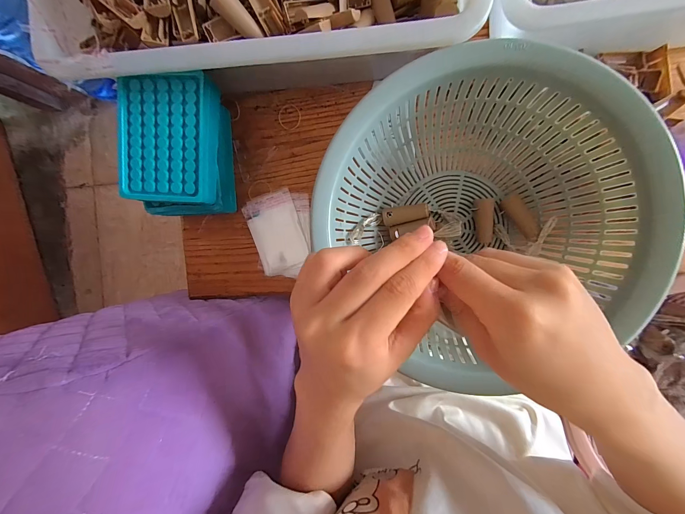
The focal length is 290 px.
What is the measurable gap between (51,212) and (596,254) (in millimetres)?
1463

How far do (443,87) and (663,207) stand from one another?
0.197 m

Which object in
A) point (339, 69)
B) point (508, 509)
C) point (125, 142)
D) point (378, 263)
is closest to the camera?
point (378, 263)

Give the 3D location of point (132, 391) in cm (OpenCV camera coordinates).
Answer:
(-14.3, 9.2, 19.7)

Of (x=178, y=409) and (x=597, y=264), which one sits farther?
(x=597, y=264)

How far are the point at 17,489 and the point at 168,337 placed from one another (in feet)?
0.378

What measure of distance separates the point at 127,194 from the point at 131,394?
213 millimetres

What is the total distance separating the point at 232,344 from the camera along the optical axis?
29.5 centimetres

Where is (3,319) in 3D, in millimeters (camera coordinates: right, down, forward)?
(-1071, 197, 913)

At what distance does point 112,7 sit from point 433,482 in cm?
47.9

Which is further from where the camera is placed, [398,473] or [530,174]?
[530,174]

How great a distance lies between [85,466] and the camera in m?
0.178

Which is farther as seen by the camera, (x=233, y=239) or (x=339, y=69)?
(x=233, y=239)

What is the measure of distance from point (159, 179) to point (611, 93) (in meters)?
0.411

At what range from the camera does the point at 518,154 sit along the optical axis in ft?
1.021

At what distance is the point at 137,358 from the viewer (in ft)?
0.712

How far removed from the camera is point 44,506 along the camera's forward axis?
0.567 feet

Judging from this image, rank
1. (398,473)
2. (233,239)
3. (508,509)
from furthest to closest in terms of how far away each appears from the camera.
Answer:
(233,239) > (398,473) > (508,509)

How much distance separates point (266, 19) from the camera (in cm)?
26.1

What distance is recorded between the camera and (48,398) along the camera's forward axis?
17.0 centimetres

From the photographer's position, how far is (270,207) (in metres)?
0.376

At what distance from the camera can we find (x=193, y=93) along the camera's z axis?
0.295m

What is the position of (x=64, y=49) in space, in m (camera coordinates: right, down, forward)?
(-0.266, -0.198, 0.277)
